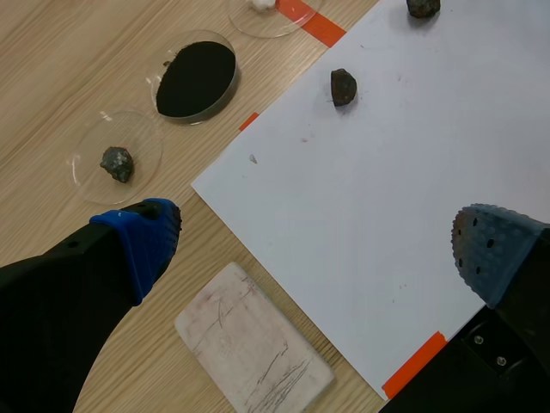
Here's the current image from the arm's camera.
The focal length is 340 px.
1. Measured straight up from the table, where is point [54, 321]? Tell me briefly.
Measured up from the table, point [54, 321] is at 18.1 centimeters.
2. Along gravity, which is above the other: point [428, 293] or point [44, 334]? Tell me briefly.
Of point [428, 293] and point [44, 334], point [44, 334] is higher.
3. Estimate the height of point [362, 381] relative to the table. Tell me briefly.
Point [362, 381] is 0.0 centimeters above the table.
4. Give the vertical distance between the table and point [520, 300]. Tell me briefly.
Point [520, 300] is 14.6 centimeters above the table.
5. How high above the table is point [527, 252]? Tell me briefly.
Relative to the table, the height of point [527, 252] is 15.2 centimeters.
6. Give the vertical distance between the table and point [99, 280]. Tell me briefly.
Point [99, 280] is 16.9 centimeters above the table.
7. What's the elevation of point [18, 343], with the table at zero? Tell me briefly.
Point [18, 343] is 18.9 centimeters above the table.
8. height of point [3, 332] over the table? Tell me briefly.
Relative to the table, the height of point [3, 332] is 19.3 centimeters.
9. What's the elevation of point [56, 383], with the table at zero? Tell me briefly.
Measured up from the table, point [56, 383] is at 17.8 centimeters.
